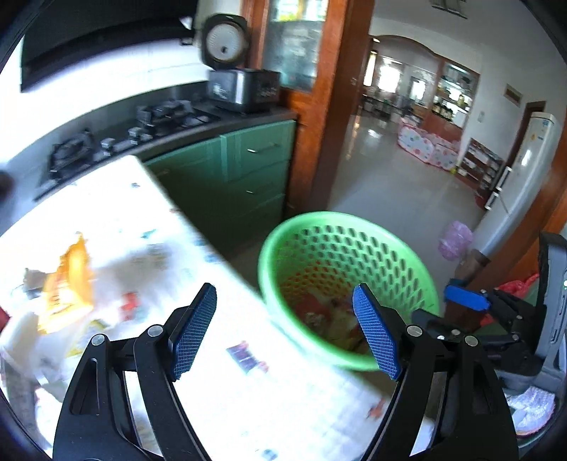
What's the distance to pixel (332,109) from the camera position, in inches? 34.6 inches
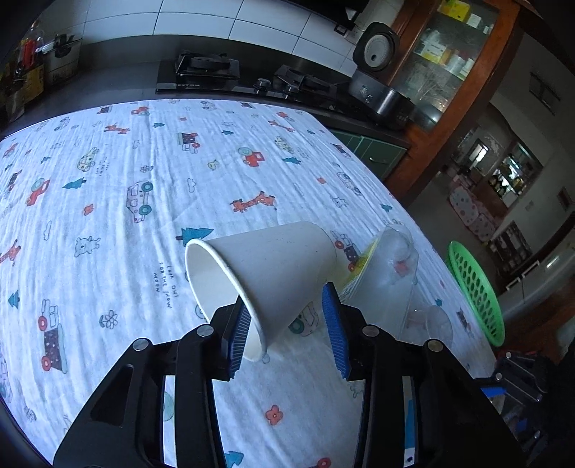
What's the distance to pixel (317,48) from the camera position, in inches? 32.6 inches
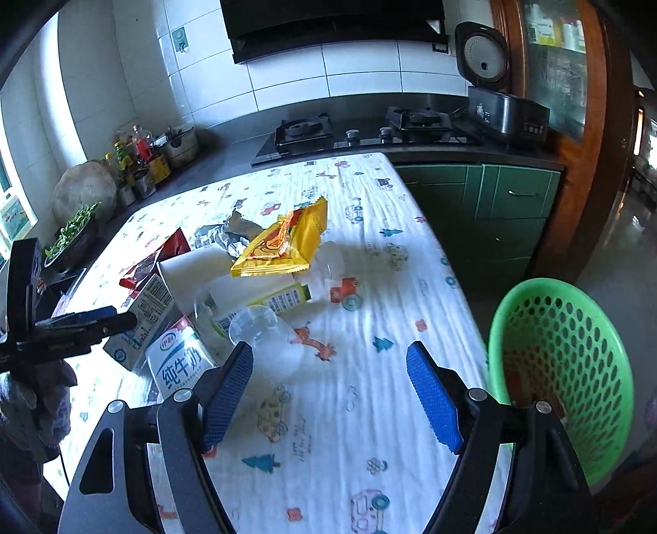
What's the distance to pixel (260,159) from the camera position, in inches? 27.7 inches
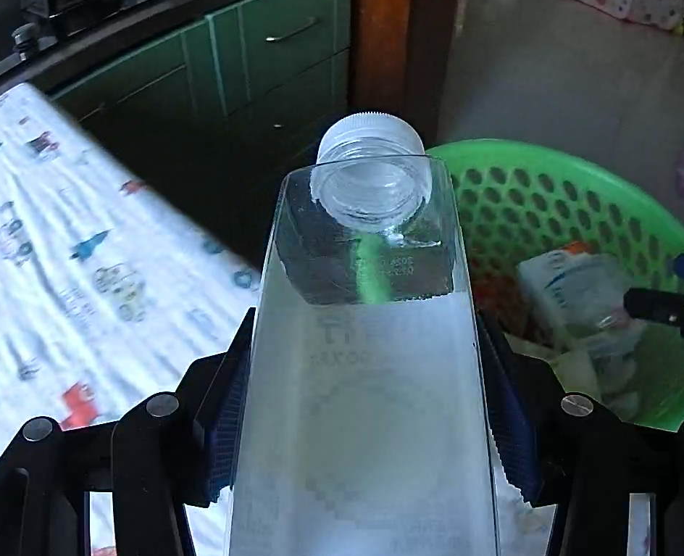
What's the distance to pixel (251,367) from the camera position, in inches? 4.1 inches
